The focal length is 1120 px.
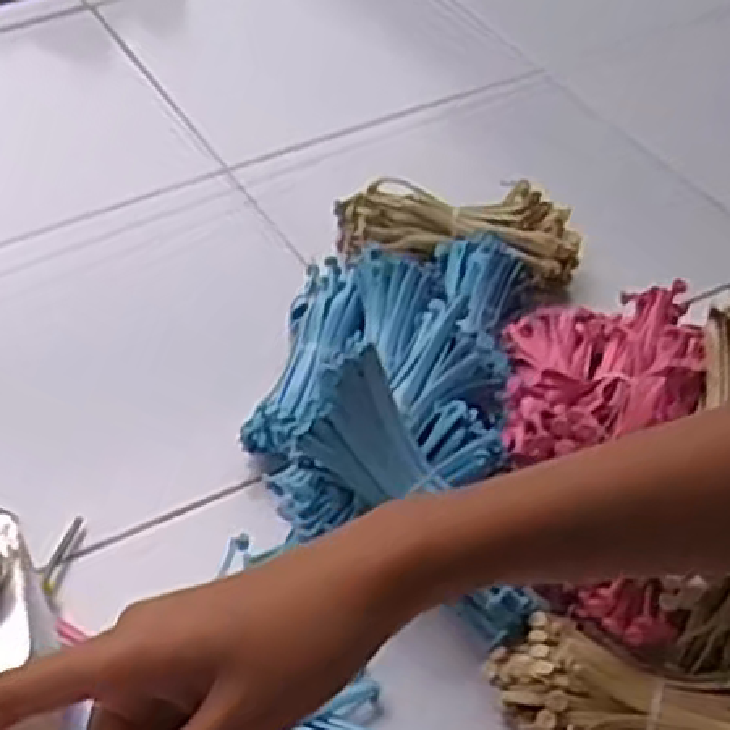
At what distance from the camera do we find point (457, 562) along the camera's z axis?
0.331m

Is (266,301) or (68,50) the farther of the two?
(68,50)

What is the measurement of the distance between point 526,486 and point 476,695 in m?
0.416

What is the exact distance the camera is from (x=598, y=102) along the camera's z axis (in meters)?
1.224

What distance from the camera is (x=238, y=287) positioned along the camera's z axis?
121.3 cm

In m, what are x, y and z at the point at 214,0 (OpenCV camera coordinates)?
(-0.209, -0.497, 1.601)

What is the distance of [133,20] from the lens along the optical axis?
167.6cm

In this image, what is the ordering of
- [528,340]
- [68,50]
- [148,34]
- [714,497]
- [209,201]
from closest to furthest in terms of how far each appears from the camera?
[714,497] < [528,340] < [209,201] < [68,50] < [148,34]

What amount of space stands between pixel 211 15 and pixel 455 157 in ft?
1.888

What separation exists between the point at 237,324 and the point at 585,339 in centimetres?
47.4

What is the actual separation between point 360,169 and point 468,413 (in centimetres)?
46.4

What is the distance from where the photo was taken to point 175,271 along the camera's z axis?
1203mm

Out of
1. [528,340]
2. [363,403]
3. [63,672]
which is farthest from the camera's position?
[528,340]

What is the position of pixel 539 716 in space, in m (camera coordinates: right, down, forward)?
(0.113, 0.227, 0.711)

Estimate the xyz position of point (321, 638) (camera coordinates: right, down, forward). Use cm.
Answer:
(-1.2, 7.8, 31.3)

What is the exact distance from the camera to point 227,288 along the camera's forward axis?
122.2cm

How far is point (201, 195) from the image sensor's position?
1128mm

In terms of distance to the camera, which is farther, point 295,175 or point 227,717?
point 295,175

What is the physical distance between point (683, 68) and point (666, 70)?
2.0cm

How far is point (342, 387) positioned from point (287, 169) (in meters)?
0.498

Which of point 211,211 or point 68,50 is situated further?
point 68,50

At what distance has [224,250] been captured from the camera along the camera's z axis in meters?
1.175

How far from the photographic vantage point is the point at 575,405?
0.792 metres
